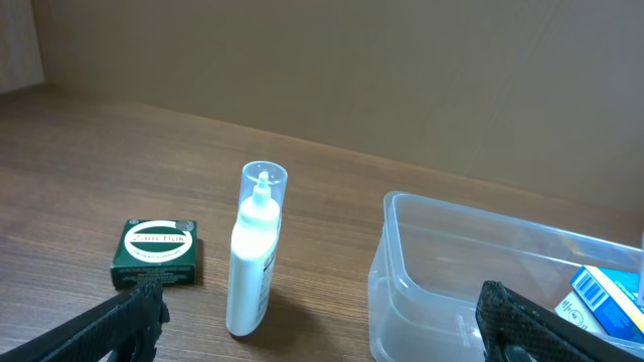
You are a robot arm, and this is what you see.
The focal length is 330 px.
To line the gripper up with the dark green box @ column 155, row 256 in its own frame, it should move 5.5 inches to the left and 4.1 inches down.
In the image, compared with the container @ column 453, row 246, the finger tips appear lower.
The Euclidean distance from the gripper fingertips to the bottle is 4.9 inches.
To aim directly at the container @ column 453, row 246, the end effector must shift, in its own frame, down.
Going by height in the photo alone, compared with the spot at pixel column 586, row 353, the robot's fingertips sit higher.
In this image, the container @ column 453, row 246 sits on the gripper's right.
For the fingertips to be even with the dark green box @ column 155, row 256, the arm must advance 5.8 inches.
